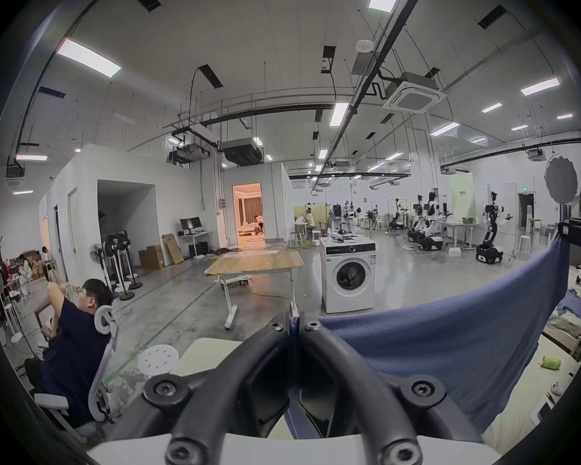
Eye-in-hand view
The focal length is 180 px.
What depth would a depth sensor at the camera report for the surface at (x=243, y=155), in meters?
=> approx. 5.47 m
Camera distance of the surface at (x=239, y=130), in meters?
=> approx. 7.40 m
hey which is further back, the surface at (x=223, y=291) or the surface at (x=153, y=172)
=> the surface at (x=153, y=172)
Guess how far the surface at (x=233, y=246) is from the lens. Use meters.
=> approx. 6.74 m
how far between the surface at (x=364, y=111) and the surface at (x=153, y=172)
Use meters.
=> approx. 7.80 m
